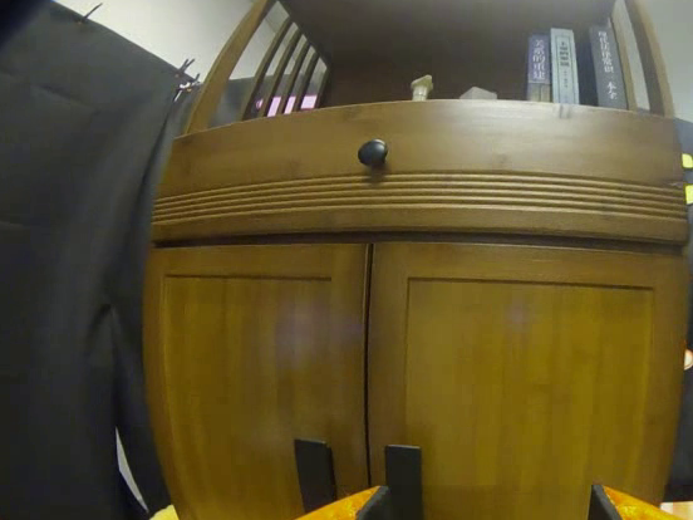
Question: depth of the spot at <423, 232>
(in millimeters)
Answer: 331 mm

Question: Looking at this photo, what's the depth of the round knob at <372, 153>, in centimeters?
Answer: 33.5 cm

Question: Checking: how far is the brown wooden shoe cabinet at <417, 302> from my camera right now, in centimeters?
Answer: 31.9 cm

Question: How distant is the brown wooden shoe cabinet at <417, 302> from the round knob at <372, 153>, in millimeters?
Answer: 148 mm

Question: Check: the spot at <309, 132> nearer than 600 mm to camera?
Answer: yes

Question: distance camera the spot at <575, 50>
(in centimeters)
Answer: 42.8 cm

